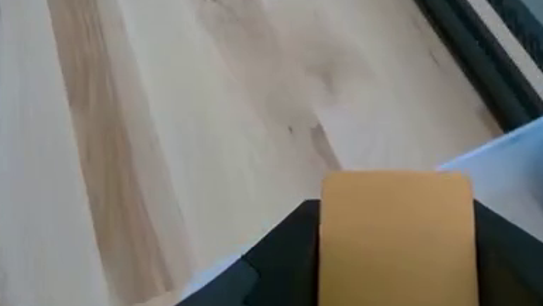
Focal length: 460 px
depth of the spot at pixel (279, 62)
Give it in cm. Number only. 28.6
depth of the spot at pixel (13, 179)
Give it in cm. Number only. 27.0
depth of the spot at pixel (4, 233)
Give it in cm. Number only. 25.6
